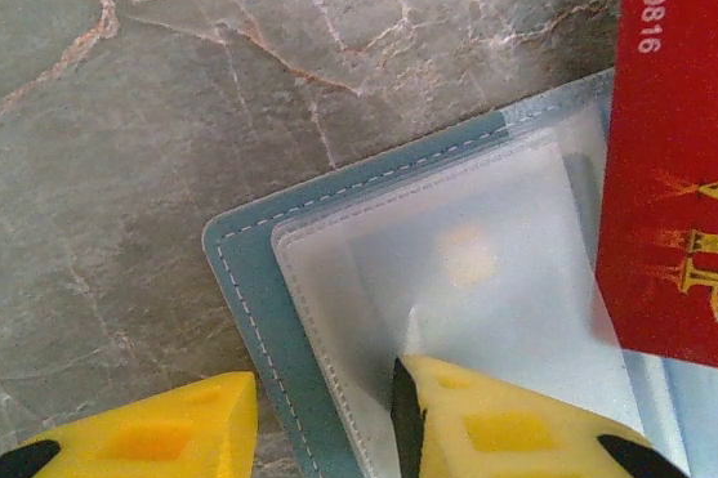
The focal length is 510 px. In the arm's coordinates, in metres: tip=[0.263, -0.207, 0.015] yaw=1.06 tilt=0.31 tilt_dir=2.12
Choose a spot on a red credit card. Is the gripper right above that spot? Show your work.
Red credit card: at (667, 260)
Going straight down, the gripper lands at: (323, 376)
Offset right in the image ~ 0.058 m
Offset up in the image ~ 0.022 m
Image right, in the arm's axes = (cos(yaw), sin(yaw)) = (cos(1.06), sin(1.06)) = (0.489, 0.872)
Image up, in the arm's axes = (-sin(yaw), cos(yaw)) = (-0.872, 0.489)
Move = offset right * image right + offset up * image up = 0.058 * (0.489, 0.872) + 0.022 * (-0.872, 0.489) = (0.009, 0.061) m
New position = tip + move = (0.263, -0.207) + (0.009, 0.061) = (0.272, -0.146) m
Length of the move = sqrt(0.009**2 + 0.061**2) = 0.062 m
Lined up (within 0.02 m)? 0.062 >= 0.02, so no
